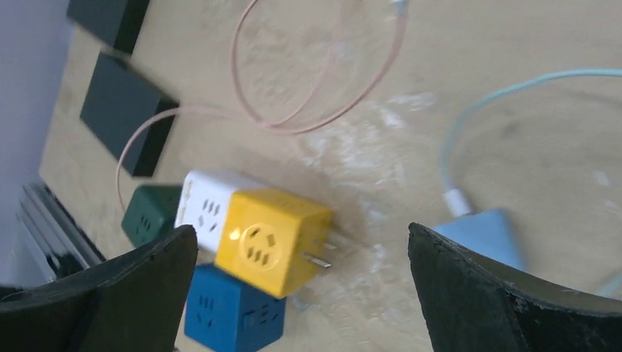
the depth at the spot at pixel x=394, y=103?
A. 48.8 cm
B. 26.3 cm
B
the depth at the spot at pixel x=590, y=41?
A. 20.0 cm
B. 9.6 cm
A
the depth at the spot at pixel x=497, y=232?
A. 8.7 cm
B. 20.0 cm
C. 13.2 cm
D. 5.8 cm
B
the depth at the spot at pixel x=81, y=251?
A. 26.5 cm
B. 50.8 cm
B
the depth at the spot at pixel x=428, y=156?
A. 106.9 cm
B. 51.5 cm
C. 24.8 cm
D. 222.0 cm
C
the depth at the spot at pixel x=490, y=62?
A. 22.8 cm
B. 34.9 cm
A
